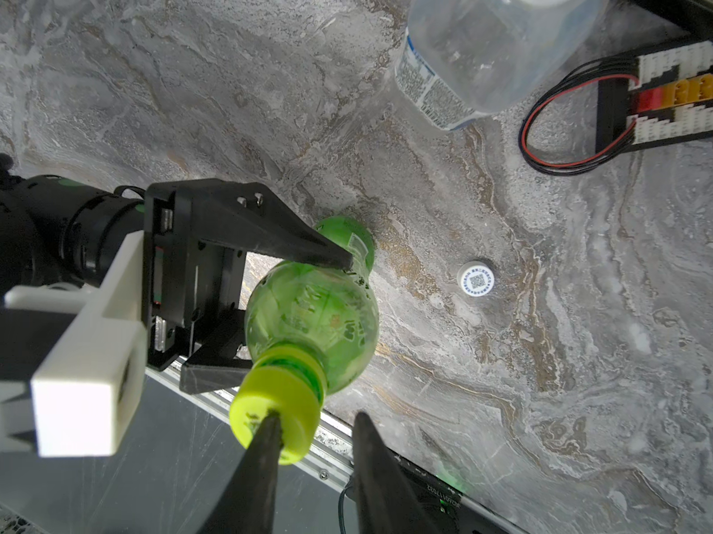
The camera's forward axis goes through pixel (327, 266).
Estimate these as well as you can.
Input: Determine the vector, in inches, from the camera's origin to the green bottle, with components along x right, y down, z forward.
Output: (-0.1, 0.8, 5.2)
